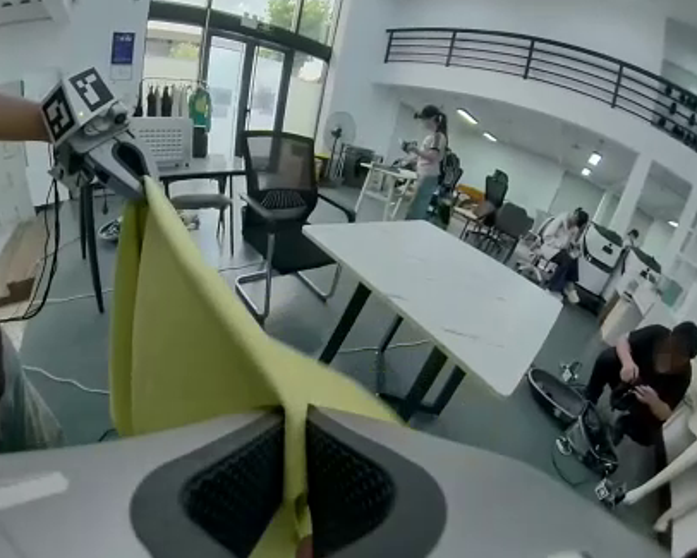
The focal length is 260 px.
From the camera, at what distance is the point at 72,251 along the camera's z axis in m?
1.466

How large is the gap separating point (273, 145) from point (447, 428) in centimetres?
187.0

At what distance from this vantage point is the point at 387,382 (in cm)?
142.4

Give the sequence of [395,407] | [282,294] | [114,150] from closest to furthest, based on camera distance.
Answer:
[114,150], [395,407], [282,294]

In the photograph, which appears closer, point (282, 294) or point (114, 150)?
point (114, 150)

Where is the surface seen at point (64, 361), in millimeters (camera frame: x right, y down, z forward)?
(-1427, 438, 816)

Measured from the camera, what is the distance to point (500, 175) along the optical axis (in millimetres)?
3980

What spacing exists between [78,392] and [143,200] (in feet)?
4.127

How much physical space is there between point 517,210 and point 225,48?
5.842m

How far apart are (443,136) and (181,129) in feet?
8.775

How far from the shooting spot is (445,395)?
47.26 inches

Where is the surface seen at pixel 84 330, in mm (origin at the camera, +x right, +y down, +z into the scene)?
(-1469, 302, 1000)

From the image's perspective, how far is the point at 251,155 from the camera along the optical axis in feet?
4.313

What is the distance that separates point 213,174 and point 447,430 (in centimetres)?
187.7

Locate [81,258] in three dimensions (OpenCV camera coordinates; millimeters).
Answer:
(-2149, -176, 1443)

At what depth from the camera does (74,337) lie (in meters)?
0.939

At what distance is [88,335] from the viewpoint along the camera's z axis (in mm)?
988

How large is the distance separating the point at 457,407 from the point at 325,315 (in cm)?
99.9

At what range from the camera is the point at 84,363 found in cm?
86.8

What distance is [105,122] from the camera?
0.213 meters

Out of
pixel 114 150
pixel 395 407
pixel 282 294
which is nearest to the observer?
pixel 114 150

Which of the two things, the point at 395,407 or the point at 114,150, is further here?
the point at 395,407
